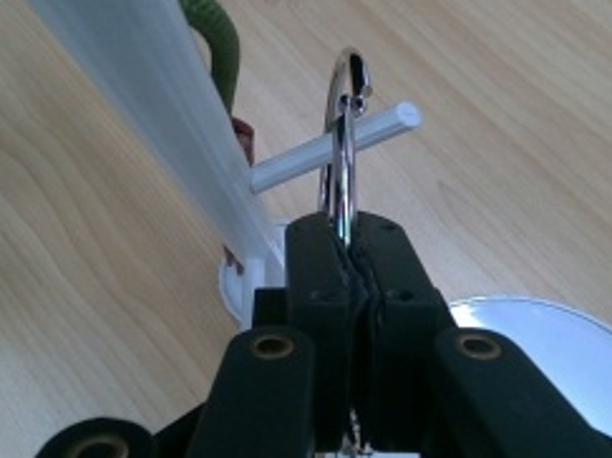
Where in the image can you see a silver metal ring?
(341,134)

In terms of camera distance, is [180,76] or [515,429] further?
[180,76]

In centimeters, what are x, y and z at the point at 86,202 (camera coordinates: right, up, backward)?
(-12.7, 1.5, -31.4)

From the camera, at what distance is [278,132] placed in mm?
315

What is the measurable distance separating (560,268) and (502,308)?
4.1 cm

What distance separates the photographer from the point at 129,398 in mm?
280

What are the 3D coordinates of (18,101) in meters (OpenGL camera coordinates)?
(-0.181, 0.080, -0.339)

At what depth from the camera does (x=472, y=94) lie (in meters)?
0.310

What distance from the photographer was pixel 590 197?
28.7 cm

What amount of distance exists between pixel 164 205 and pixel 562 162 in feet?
0.716

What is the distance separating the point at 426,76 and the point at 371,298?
25.6 cm

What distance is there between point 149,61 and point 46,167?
0.266 meters

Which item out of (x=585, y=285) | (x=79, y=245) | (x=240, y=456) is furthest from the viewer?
(x=79, y=245)

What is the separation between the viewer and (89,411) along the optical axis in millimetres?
280

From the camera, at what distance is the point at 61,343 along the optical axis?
0.291 meters

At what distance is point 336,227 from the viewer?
4.58 inches

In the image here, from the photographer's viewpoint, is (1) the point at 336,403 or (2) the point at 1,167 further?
(2) the point at 1,167

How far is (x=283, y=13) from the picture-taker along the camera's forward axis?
1.108 ft
